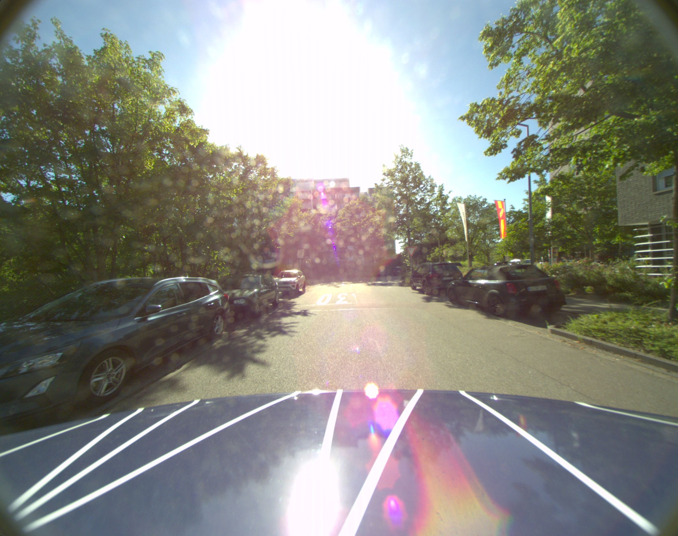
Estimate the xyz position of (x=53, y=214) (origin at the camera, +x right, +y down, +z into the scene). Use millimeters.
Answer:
(-8929, -1755, 7413)

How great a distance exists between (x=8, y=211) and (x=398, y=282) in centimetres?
2105

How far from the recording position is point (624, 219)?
34.1 ft

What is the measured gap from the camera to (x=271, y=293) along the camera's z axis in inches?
378

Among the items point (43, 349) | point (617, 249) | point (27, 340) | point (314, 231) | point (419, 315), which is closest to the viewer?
point (43, 349)

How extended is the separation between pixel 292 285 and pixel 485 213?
1784 inches

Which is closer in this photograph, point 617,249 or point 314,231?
point 314,231

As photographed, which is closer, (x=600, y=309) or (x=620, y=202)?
(x=600, y=309)

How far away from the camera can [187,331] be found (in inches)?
181

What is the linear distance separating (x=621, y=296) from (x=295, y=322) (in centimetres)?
1045

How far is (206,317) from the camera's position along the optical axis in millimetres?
5180

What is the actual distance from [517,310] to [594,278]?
500 centimetres

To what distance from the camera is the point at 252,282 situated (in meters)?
8.88

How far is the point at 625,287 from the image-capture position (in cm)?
751

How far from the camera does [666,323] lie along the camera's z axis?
3.85 m

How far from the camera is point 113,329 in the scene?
3263 millimetres

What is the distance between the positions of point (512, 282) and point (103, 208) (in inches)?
460

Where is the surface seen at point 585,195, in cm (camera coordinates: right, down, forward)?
(2228, -681, 2161)

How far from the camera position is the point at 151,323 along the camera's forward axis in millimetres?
3615

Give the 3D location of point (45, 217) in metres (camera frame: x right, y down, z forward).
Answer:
(-8.97, -1.63, 7.25)

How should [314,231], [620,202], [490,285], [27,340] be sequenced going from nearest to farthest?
[27,340] → [490,285] → [620,202] → [314,231]

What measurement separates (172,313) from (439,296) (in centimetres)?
1137

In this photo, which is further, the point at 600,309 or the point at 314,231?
the point at 314,231
